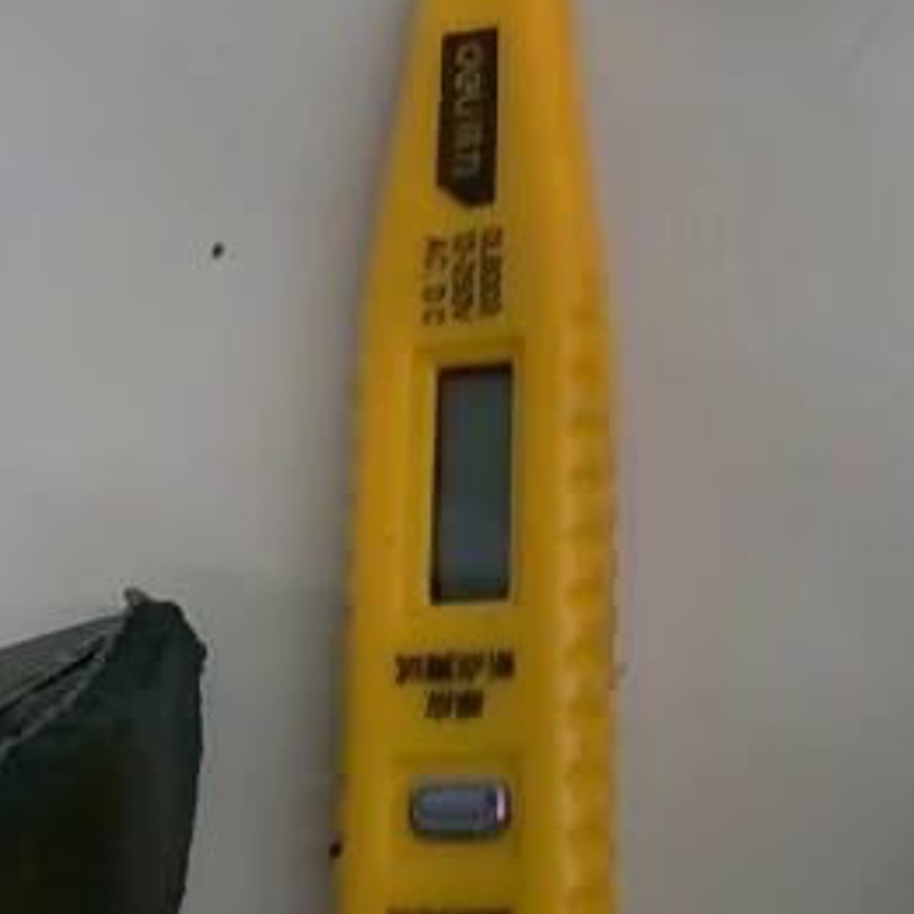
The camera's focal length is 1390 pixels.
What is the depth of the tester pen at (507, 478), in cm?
9.9
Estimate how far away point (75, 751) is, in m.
0.078
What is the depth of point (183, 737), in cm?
9.5
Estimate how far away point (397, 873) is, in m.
0.090
